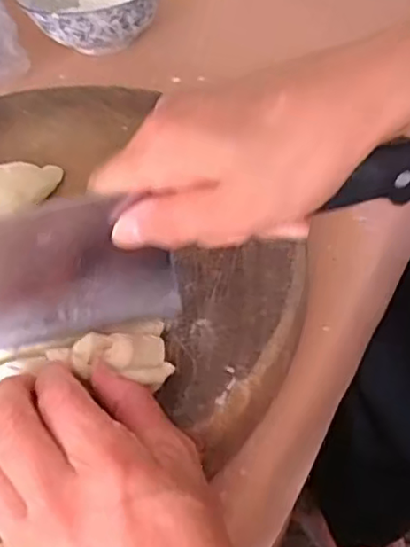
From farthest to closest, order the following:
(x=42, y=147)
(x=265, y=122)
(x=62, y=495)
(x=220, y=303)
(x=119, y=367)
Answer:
(x=42, y=147) > (x=220, y=303) > (x=119, y=367) > (x=62, y=495) > (x=265, y=122)

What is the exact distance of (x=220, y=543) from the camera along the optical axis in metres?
0.25

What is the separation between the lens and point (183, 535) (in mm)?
237

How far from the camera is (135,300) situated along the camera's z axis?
29.1 cm

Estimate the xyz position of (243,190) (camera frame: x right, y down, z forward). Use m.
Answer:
(0.014, -0.030, 0.219)

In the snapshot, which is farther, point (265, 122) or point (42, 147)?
point (42, 147)

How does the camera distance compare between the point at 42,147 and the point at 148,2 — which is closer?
the point at 42,147

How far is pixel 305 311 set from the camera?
34.4 centimetres

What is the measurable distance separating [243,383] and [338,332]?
3.91 inches

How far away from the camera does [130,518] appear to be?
0.749 feet

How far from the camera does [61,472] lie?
0.23 m

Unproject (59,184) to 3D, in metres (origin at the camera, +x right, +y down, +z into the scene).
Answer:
(-0.097, -0.060, 0.417)

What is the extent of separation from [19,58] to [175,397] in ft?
1.42

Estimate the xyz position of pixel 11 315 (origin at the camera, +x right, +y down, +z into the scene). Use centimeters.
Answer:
(-8.4, 1.7, 28.0)

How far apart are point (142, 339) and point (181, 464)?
7.3cm

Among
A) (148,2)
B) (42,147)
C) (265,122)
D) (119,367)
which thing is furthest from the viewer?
(148,2)

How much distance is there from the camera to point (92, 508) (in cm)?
22.7

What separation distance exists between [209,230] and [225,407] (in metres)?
0.10

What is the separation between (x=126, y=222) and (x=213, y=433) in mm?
107

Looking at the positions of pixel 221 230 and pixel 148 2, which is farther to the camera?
pixel 148 2

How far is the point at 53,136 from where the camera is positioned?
0.45 metres

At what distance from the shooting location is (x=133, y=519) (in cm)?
22.9

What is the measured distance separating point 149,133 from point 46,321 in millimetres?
108
